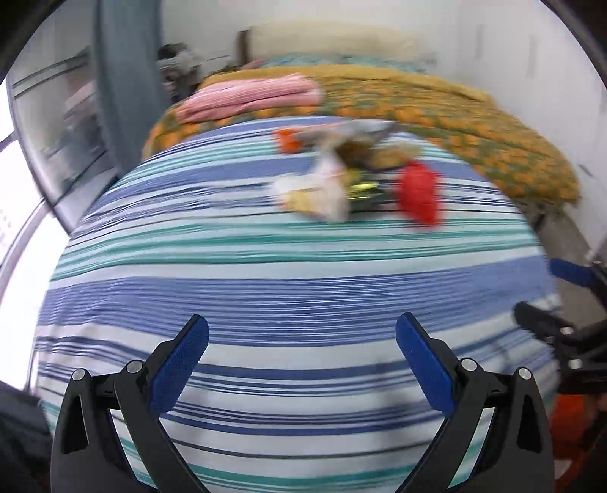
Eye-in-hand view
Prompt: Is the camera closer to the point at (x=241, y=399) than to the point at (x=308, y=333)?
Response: yes

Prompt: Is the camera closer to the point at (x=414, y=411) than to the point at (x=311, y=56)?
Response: yes

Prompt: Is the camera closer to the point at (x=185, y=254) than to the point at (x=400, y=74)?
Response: yes

